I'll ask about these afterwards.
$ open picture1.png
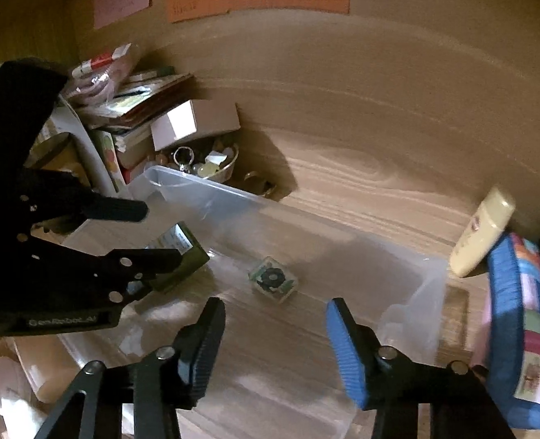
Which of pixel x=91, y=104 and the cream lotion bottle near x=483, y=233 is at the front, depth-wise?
The cream lotion bottle near x=483, y=233.

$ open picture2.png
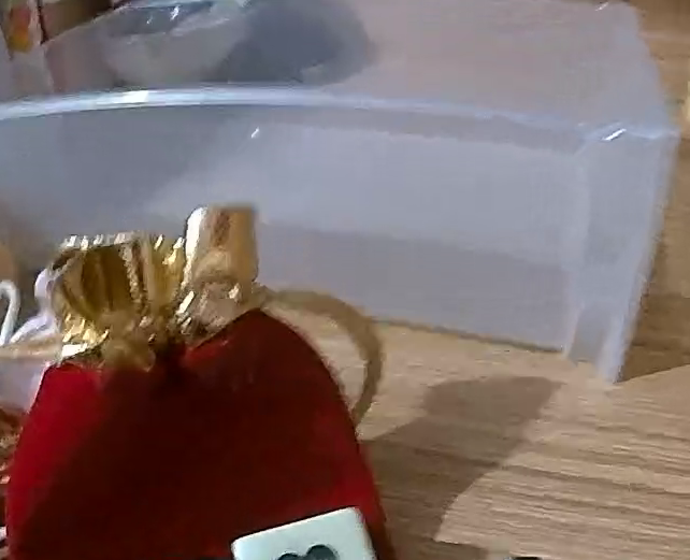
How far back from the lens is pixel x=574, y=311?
174 mm.

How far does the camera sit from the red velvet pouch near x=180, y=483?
118 mm.

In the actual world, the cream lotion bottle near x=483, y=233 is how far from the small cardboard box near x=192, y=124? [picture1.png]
286 mm.

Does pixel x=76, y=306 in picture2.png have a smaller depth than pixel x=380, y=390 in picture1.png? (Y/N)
N.

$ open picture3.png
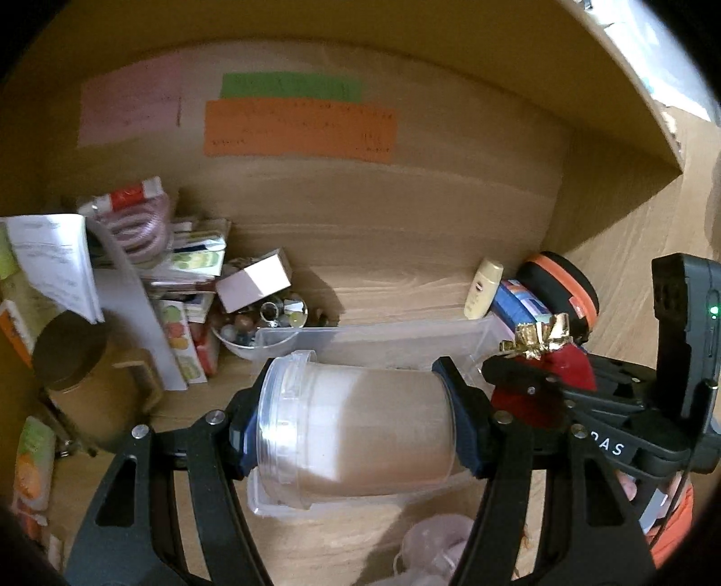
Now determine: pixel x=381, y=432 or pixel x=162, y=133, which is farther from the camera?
Pixel x=162, y=133.

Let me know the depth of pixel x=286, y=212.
294 mm.

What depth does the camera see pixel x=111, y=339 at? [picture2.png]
113 mm.

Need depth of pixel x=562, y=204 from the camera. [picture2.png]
156 mm.

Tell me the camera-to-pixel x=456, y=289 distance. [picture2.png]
187 mm.

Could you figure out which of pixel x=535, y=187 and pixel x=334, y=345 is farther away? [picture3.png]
Pixel x=535, y=187.

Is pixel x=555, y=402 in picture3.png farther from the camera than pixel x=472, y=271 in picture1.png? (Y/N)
N.

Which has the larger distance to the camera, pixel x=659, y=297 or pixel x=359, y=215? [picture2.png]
Pixel x=659, y=297.

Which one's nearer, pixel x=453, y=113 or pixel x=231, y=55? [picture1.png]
Pixel x=453, y=113.

